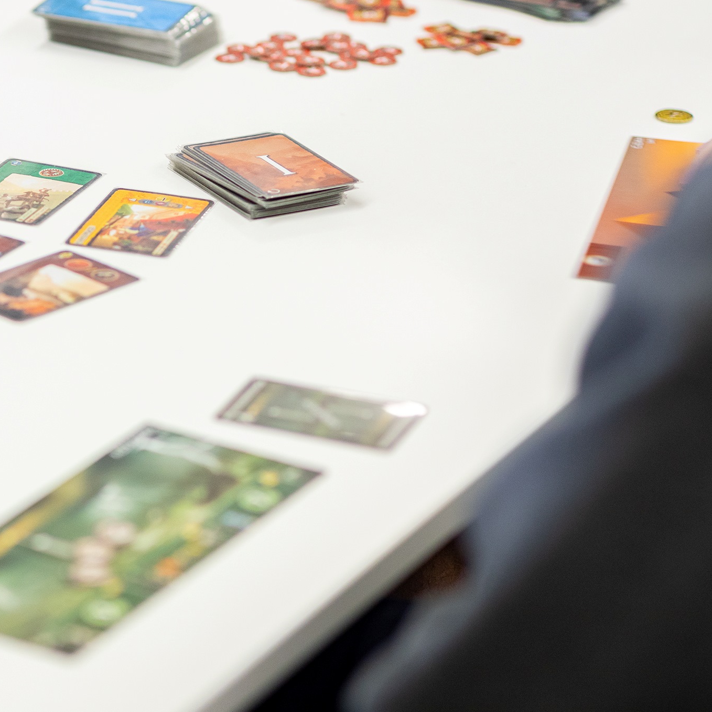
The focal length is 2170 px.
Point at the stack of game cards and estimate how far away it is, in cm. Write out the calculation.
Pixel: (263, 174)
Endpoints: (170, 160), (353, 186)
Apparent size = sqrt((353 - 170)^2 + (186 - 160)^2) = 185 px
Actual size ≈ 9.1 cm
Depth = focal length * actual size / apparent size = 2170 * 9.1 / 185 = 106.7 cm
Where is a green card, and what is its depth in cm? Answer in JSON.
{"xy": [106, 540], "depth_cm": 83.8}
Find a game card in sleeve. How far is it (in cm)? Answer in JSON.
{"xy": [43, 286], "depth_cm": 99.7}
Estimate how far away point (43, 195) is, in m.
1.079
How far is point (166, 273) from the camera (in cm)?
100.3
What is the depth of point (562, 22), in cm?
126.7
